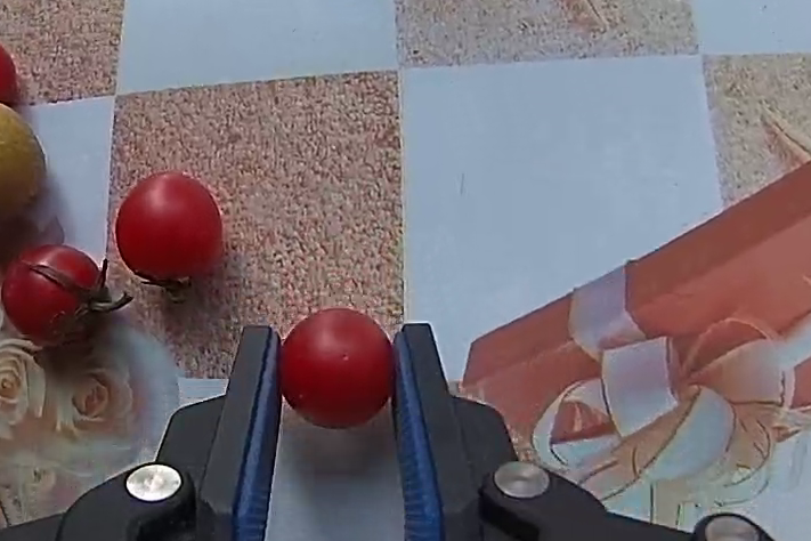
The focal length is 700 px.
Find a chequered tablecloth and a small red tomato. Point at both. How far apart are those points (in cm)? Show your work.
Chequered tablecloth: at (521, 136), depth ≈ 13.8 cm
Small red tomato: at (337, 368), depth ≈ 11.0 cm
Difference in the image plane ≈ 5.4 cm
Depth difference = 13.8 - 11.0 = 2.8 cm
Distance = √(difference in the image plane² + depth difference²) = √(5.4² + 2.8²) = 6.1 cm
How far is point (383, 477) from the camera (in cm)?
12.8
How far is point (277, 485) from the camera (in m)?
0.132
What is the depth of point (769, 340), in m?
0.118
